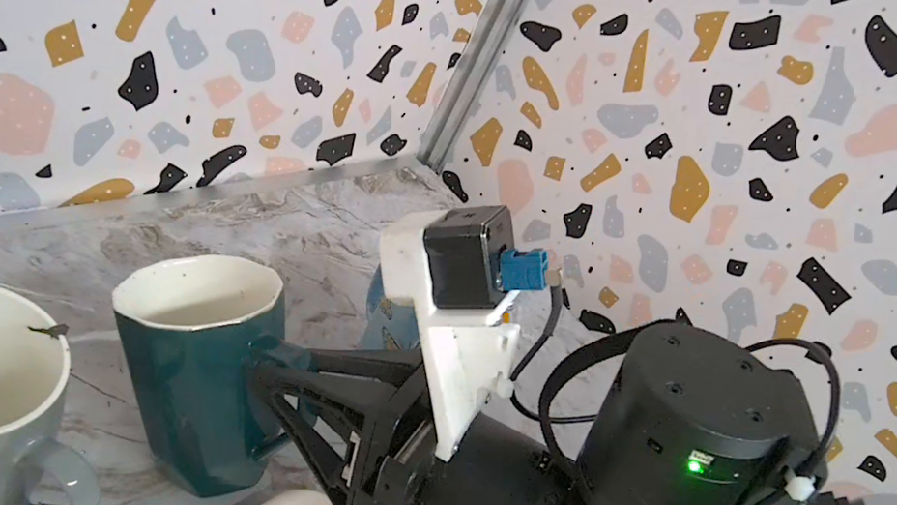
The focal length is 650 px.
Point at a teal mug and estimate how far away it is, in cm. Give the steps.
Location: (199, 395)
Edge pixels: (191, 257), (230, 492)
Apparent size = sqrt((230 - 191)^2 + (492 - 257)^2) = 238 px
Actual size ≈ 12.5 cm
Distance from the camera = focal length * actual size / apparent size = 650 * 12.5 / 238 = 34.1 cm
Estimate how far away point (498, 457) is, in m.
0.271
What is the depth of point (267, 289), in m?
0.358
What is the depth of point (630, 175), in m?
0.729
